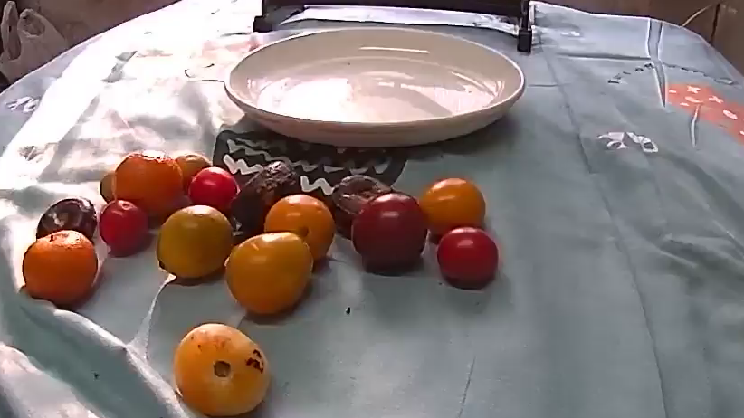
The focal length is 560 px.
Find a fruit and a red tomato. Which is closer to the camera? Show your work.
Fruit: at (221, 373), depth: about 20.7 cm
Red tomato: at (468, 259), depth: about 27.9 cm
Depths: 20.7 < 27.9
Closer: fruit
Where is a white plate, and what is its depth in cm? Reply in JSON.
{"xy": [342, 87], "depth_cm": 49.1}
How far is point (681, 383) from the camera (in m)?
0.226
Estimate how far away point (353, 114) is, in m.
0.443
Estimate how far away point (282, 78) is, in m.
0.502
